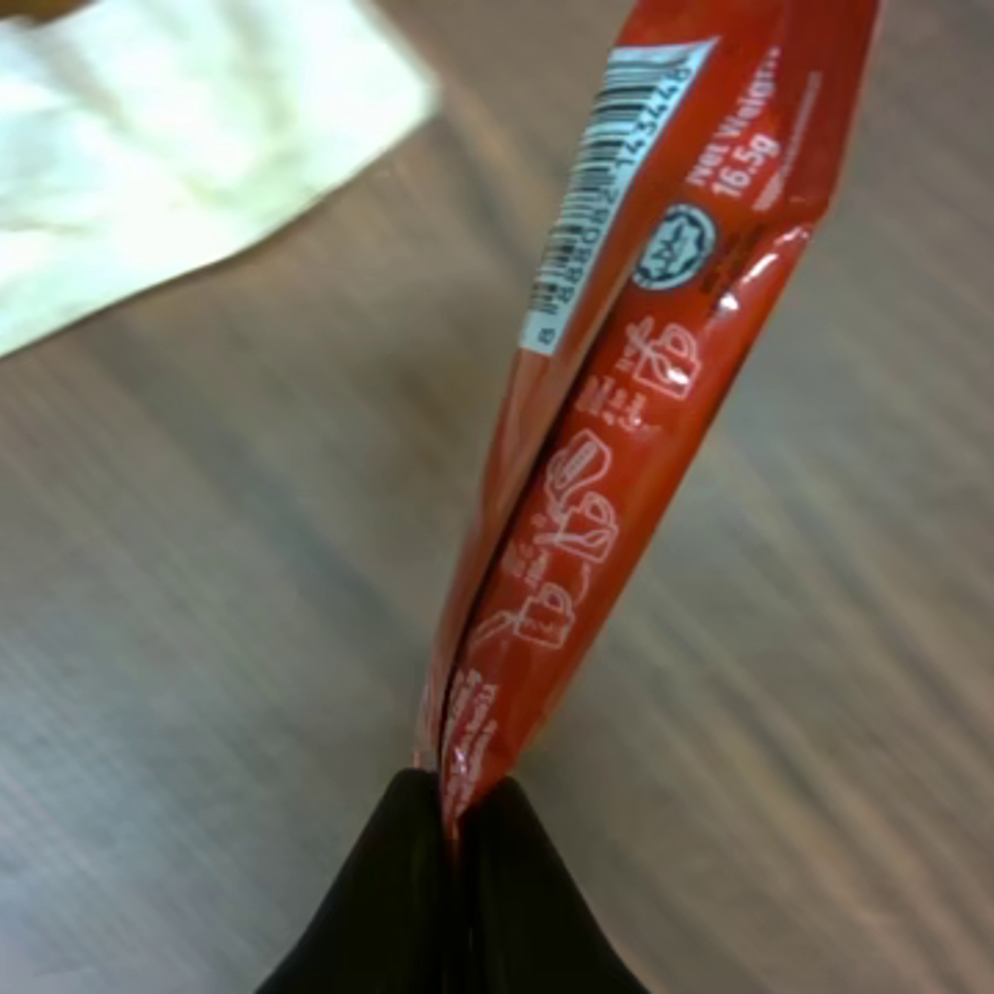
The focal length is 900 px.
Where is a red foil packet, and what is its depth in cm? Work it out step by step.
Pixel: (710, 150)
Edges: (515, 362), (706, 427)
Apparent size = sqrt((706 - 515)^2 + (427 - 362)^2) = 202 px
Actual size: about 1.8 cm
Depth = focal length * actual size / apparent size = 900 * 1.8 / 202 = 8.0 cm
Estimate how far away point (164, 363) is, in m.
0.159
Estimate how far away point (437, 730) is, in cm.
8.3
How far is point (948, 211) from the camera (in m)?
0.158
